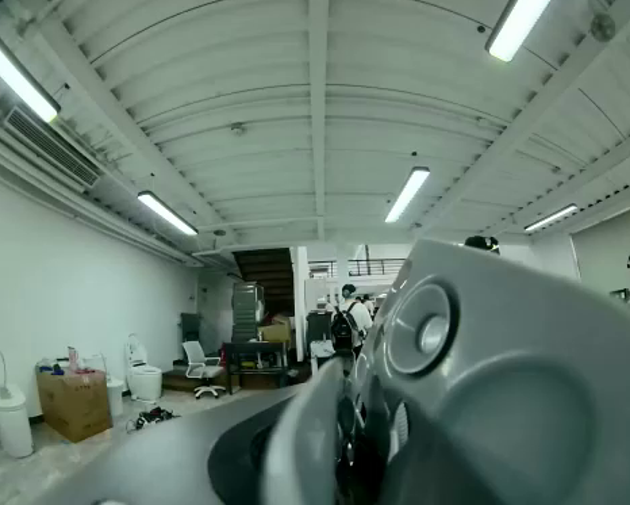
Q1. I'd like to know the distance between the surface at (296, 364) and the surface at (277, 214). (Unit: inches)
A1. approx. 102.6 inches

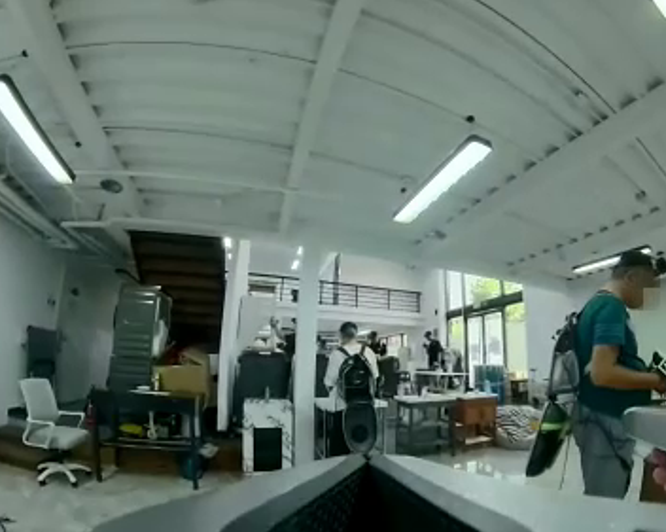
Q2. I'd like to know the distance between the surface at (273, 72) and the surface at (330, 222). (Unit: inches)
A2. approx. 77.3 inches

